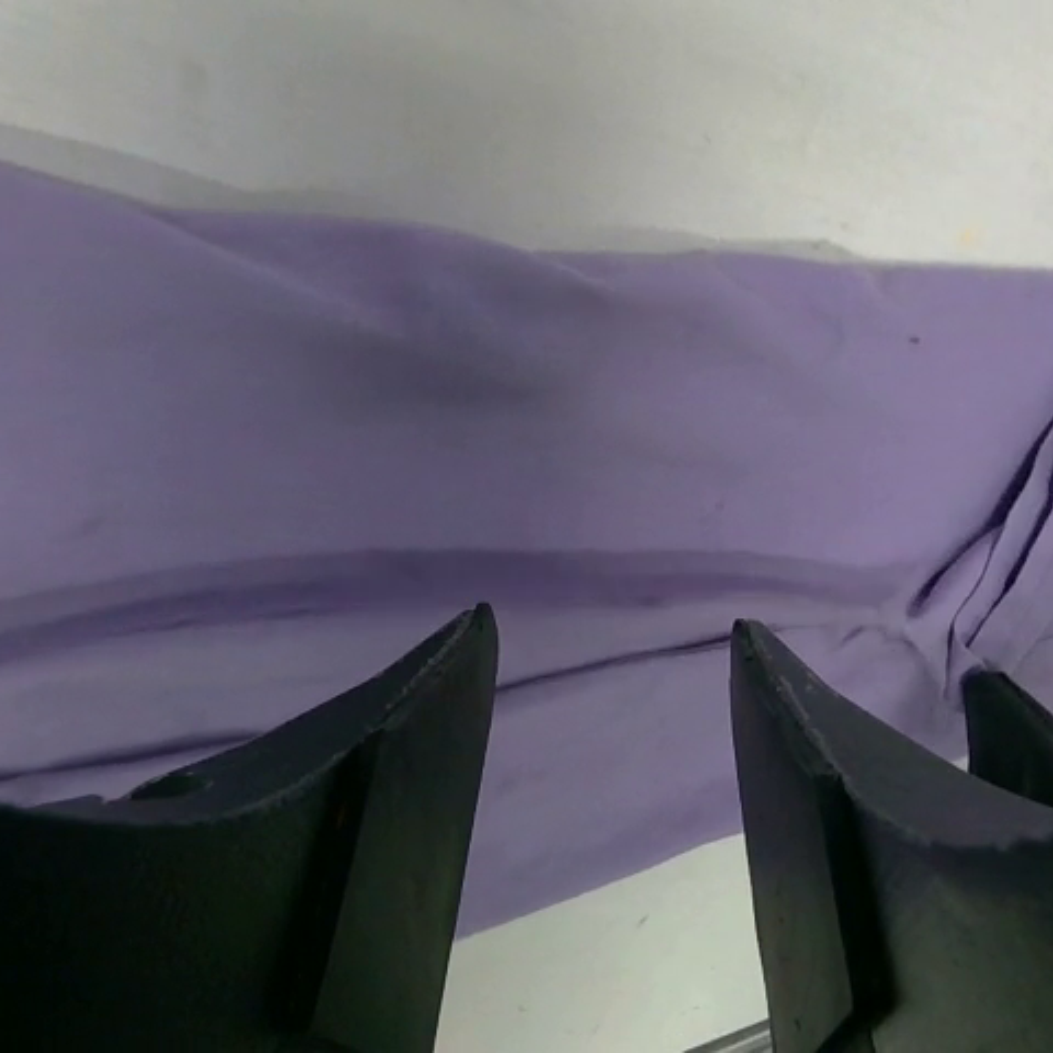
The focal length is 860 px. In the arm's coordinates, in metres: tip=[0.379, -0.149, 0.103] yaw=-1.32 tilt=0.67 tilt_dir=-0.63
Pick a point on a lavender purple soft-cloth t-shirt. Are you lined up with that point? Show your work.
Lavender purple soft-cloth t-shirt: at (257, 444)
Spot straight below the gripper: (438, 460)
Error right in the picture ≈ -0.041 m
Error up in the picture ≈ 0.013 m
Picture right, in the arm's axes = (cos(yaw), sin(yaw)) = (cos(-1.32), sin(-1.32)) = (0.248, -0.969)
Picture up, in the arm's axes = (-sin(yaw), cos(yaw)) = (0.969, 0.248)
Move = error right × picture right + error up × picture up = -0.041 × (0.248, -0.969) + 0.013 × (0.969, 0.248) = (0.002, 0.043) m
Target = tip + move = (0.379, -0.149) + (0.002, 0.043) = (0.381, -0.106) m
Distance to move = √(0.002² + 0.043²) = 0.043 m
Lined up (within 0.02 m)? 0.043 ≥ 0.02, so no
